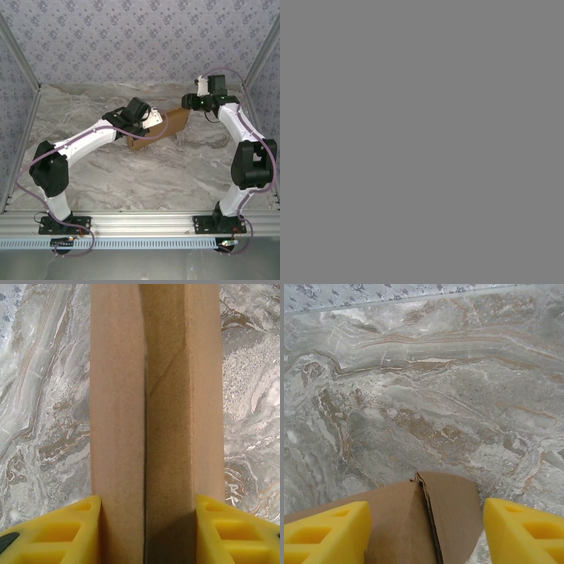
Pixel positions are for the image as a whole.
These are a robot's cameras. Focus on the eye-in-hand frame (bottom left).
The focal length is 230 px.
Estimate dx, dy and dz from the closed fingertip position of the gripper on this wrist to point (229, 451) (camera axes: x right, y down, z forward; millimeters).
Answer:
(84, -9, 130)

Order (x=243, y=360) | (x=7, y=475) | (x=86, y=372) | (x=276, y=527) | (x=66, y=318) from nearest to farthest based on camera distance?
(x=276, y=527)
(x=243, y=360)
(x=86, y=372)
(x=66, y=318)
(x=7, y=475)

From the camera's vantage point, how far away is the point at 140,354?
0.080 metres

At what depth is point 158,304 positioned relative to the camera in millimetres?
80

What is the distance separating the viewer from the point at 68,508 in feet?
0.258

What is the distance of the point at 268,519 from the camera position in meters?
0.203

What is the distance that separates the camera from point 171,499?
3.00 inches

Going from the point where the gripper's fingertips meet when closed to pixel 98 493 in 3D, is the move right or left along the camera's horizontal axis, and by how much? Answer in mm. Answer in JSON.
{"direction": "left", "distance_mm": 19}

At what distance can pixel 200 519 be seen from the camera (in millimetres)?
69

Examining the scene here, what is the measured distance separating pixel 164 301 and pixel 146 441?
50 mm

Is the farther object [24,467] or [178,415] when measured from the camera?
[24,467]

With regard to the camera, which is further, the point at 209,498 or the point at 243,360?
the point at 243,360

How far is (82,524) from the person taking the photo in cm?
6.9

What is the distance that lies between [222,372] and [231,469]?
0.098 meters

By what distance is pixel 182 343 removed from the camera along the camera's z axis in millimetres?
80

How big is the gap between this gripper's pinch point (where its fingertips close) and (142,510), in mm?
18

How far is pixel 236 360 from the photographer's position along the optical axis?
0.746ft

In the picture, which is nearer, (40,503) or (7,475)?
(40,503)

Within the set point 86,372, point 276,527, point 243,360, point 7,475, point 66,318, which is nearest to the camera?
point 276,527

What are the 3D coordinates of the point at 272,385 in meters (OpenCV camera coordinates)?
(0.125, -0.036, 0.211)

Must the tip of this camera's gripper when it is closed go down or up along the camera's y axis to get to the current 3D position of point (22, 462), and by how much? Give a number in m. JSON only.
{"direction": "down", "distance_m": 0.024}

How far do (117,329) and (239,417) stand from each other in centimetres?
17.5

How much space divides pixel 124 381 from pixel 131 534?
0.052m

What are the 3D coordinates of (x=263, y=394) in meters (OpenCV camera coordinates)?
(0.117, -0.029, 0.214)

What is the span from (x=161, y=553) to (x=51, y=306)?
1.258 feet

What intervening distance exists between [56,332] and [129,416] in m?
0.318

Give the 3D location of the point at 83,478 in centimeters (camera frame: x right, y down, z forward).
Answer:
(-7.2, 7.0, 29.6)
